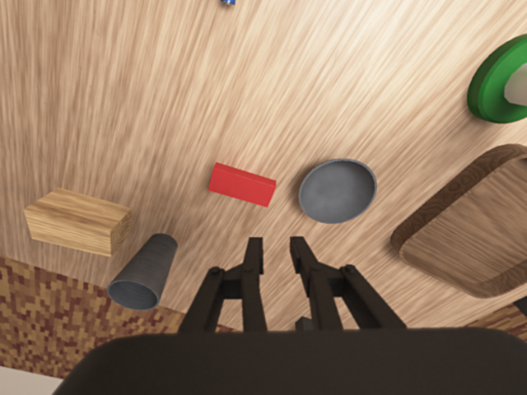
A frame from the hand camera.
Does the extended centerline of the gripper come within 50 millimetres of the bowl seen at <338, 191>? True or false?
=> False
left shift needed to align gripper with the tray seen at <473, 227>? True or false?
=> False
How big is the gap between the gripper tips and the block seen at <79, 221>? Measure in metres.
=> Approximately 0.323 metres
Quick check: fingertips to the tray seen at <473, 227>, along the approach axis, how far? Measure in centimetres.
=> Approximately 20.7 centimetres
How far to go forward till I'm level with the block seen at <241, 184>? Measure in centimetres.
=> Approximately 18.3 centimetres
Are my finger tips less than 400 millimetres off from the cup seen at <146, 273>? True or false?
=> True
